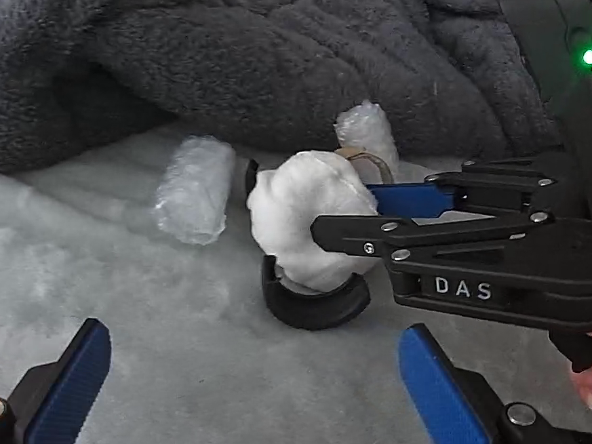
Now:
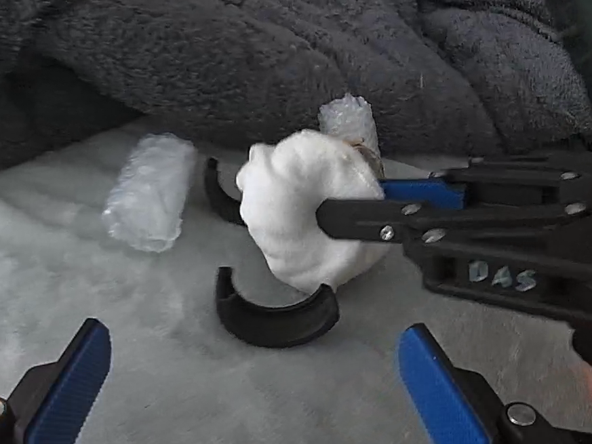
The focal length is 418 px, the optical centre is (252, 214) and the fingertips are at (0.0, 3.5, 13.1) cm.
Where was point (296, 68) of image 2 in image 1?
[321, 76]
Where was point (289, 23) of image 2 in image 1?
[313, 33]
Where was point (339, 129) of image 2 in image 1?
[347, 137]
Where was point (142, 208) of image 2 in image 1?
[191, 203]
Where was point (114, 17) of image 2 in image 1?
[160, 26]
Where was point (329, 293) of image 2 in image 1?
[359, 280]
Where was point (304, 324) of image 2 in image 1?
[337, 308]
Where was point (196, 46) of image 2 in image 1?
[234, 54]
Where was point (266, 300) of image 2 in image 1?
[302, 288]
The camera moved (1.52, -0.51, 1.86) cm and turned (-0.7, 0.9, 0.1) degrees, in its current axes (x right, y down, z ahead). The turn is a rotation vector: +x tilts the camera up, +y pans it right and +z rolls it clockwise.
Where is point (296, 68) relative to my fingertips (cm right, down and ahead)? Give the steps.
In image 1: (321, 76)
Lens distortion: too large to triangulate
Depth ≈ 24.6 cm
Right of the camera ≈ 2.7 cm
Down from the camera ≈ -9.0 cm
From the fingertips = (right, down, depth) - fingertips = (2.7, -9.0, 24.6) - (0.0, 3.5, 13.1) = (2.7, -12.5, 11.5) cm
Would the fingertips close on that exact spot? no
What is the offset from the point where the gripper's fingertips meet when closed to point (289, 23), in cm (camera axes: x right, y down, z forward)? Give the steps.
In image 1: (313, 33)
Lens distortion: too large to triangulate
Depth ≈ 27.8 cm
Right of the camera ≈ 2.7 cm
Down from the camera ≈ -13.8 cm
From the fingertips = (right, down, depth) - fingertips = (2.7, -13.8, 27.8) - (0.0, 3.5, 13.1) = (2.7, -17.3, 14.7) cm
Would the fingertips close on that exact spot? no
